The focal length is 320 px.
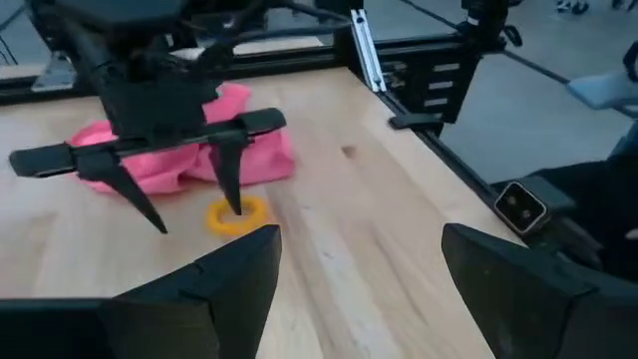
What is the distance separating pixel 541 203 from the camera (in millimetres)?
265

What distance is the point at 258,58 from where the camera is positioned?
1.604 ft

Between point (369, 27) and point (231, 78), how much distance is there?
0.691 feet

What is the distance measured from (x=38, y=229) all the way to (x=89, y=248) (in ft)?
0.206

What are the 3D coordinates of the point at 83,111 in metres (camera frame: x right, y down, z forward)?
(-0.329, -0.100, 0.440)

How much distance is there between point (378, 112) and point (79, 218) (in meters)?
0.354

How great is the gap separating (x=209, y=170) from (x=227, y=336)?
0.969 feet

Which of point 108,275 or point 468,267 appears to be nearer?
point 468,267

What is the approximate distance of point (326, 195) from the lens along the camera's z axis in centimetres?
32.4

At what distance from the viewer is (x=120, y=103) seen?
0.630 feet

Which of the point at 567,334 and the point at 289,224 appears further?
the point at 289,224

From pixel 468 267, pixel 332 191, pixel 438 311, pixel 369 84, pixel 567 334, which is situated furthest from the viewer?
pixel 369 84

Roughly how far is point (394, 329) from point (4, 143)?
0.495 meters

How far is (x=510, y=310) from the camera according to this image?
7.2 centimetres

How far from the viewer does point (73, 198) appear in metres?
0.330

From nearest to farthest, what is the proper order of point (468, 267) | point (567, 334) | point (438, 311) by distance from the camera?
point (567, 334), point (468, 267), point (438, 311)

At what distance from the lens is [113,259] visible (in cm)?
27.8

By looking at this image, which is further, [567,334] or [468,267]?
[468,267]

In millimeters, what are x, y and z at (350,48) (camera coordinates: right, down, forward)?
(42, -198, 471)

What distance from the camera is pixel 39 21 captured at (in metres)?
0.392

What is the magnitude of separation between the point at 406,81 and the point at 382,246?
0.363 metres

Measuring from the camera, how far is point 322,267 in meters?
0.267

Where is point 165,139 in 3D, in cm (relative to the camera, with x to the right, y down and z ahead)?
(-10.9, -3.1, 22.4)
